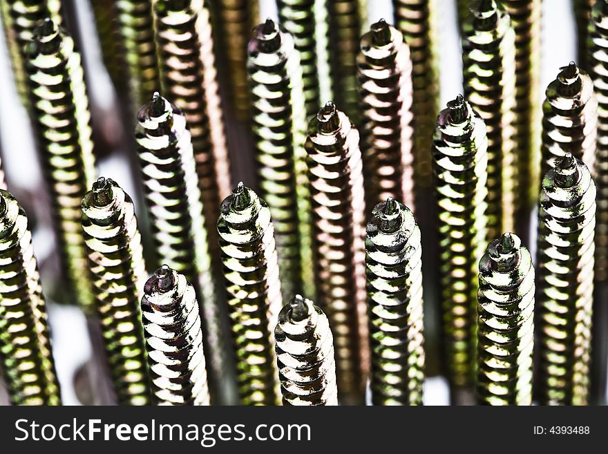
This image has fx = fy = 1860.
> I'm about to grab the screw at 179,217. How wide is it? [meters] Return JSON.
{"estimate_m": 0.004}
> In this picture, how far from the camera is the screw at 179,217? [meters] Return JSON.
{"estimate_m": 0.163}
